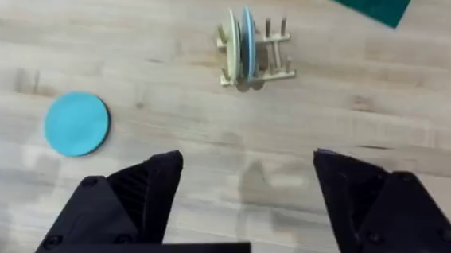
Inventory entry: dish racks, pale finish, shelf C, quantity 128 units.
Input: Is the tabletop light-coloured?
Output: Yes, it is.
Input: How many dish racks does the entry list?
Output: The entry lists 128 units.
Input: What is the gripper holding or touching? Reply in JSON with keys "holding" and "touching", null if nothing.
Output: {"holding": null, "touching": null}
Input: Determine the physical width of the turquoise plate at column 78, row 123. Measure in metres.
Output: About 0.121 m across.
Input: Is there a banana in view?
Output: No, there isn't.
